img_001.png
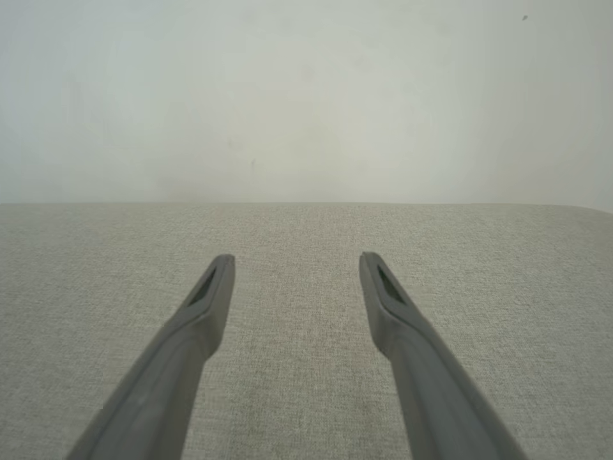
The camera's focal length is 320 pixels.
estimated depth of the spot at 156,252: 11.0 in.
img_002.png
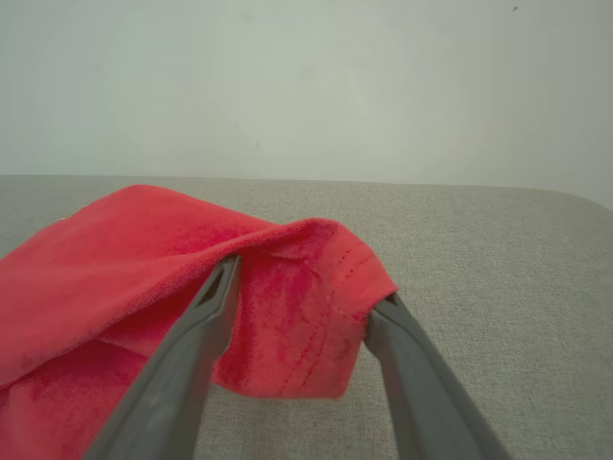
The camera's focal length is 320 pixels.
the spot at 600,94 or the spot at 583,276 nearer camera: The spot at 583,276.
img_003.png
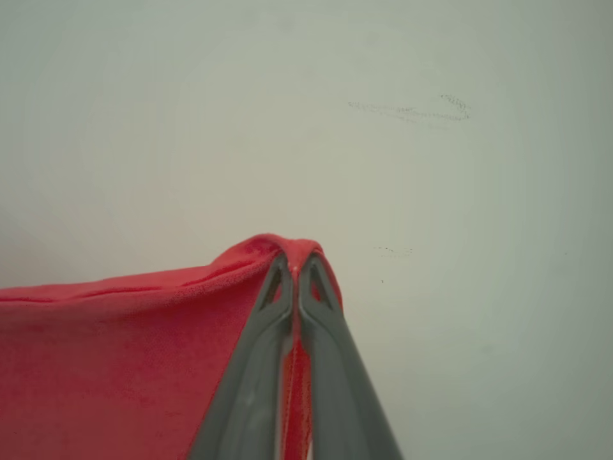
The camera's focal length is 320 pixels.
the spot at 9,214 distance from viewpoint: 11.7 in.
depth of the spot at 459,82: 10.1 in.
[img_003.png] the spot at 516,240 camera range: 9.7 in.
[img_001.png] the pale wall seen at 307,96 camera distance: 18.9 in.
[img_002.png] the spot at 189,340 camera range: 3.0 in.
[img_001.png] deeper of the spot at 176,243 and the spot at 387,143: The spot at 387,143.
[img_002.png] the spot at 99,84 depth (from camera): 22.4 in.
